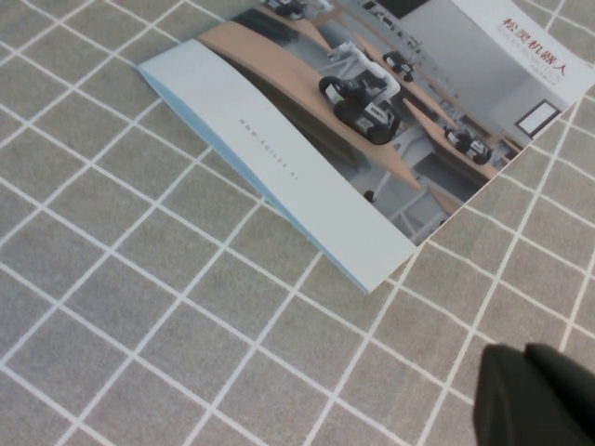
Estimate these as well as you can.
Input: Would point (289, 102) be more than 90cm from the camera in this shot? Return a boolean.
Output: False
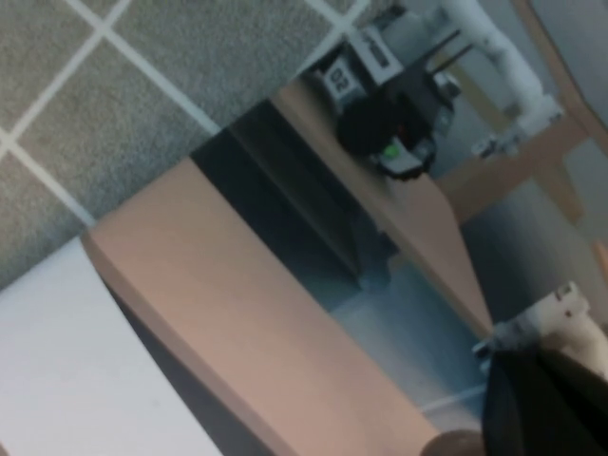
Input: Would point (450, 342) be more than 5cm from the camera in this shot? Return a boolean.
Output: True
